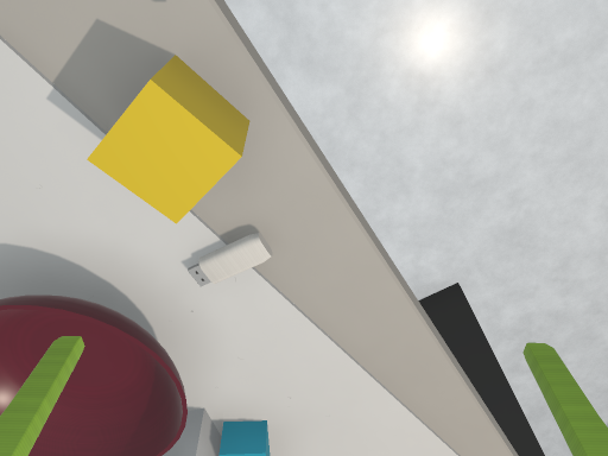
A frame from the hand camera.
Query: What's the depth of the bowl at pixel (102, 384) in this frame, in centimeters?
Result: Looks like 32.5 cm.
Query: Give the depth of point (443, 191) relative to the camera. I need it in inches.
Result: 37.5 in or so.
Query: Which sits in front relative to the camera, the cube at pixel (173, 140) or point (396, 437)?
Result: It looks like the cube at pixel (173, 140) is nearer.
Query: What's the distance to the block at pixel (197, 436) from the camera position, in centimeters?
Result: Somewhere near 32.9 cm.
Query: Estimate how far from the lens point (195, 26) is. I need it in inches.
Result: Somewhere near 8.3 in.
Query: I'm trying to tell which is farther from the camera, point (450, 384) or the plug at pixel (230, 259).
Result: Point (450, 384) is further.
